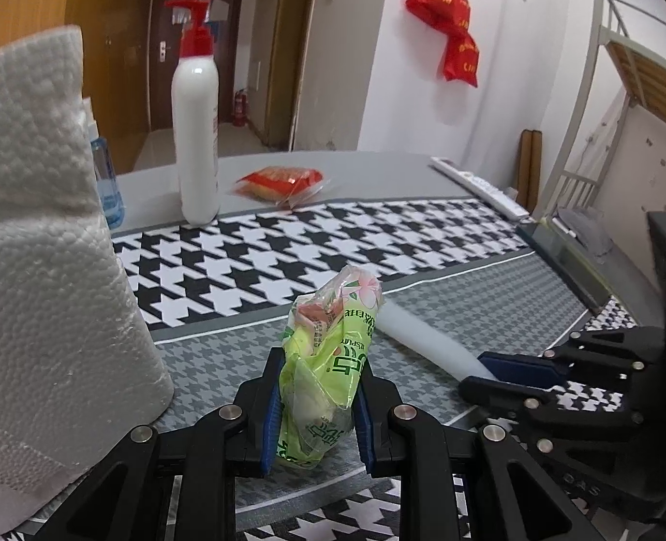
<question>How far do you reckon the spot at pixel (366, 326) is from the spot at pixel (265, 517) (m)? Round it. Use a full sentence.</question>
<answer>A straight line from the spot at pixel (366, 326) to the spot at pixel (265, 517) would be 0.10 m long.</answer>
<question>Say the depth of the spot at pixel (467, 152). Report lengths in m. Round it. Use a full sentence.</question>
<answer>The range from the camera to the spot at pixel (467, 152) is 1.59 m.</answer>
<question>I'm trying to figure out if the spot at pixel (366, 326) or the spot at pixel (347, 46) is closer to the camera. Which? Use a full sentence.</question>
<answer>Comparing the spot at pixel (366, 326) and the spot at pixel (347, 46), the smaller distance from the camera belongs to the spot at pixel (366, 326).</answer>
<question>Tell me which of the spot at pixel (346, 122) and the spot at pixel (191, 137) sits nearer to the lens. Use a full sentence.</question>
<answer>Weighing the spot at pixel (346, 122) against the spot at pixel (191, 137) for camera distance, the nearer is the spot at pixel (191, 137).</answer>
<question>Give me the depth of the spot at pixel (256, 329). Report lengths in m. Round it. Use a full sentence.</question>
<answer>The spot at pixel (256, 329) is at a depth of 0.18 m.</answer>
